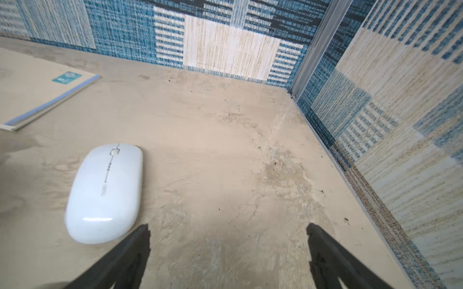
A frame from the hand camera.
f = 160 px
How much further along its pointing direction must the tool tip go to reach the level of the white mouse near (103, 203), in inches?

1.9 inches

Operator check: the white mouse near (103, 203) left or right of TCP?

left

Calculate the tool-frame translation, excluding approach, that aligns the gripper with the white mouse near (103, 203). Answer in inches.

left by 4.6 inches, down by 1.0 inches

